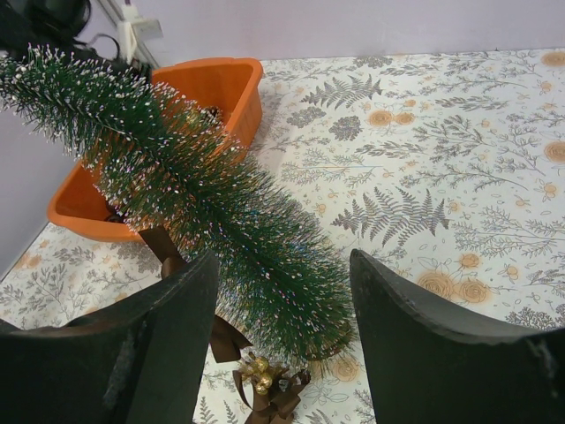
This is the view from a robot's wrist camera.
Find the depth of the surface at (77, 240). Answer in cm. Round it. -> approximately 65 centimeters
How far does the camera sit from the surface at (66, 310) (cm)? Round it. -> approximately 56 centimeters
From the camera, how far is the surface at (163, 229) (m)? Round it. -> approximately 0.21 meters
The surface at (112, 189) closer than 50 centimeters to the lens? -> yes
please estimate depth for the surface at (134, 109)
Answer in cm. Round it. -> approximately 20 centimeters
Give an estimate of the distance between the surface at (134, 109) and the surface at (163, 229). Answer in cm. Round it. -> approximately 7 centimeters
